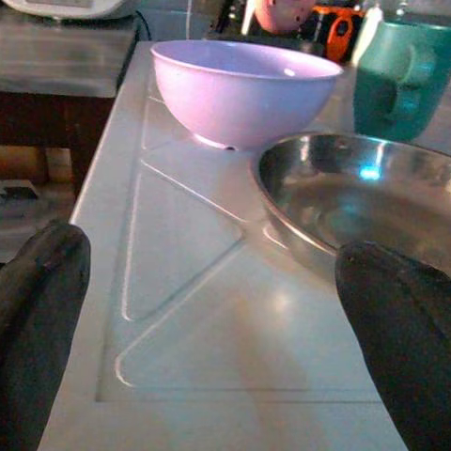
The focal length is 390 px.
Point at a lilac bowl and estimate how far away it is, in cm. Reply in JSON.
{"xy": [243, 96], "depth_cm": 23.4}
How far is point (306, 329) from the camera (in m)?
0.148
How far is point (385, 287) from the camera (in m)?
0.078
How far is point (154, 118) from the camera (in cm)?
33.4
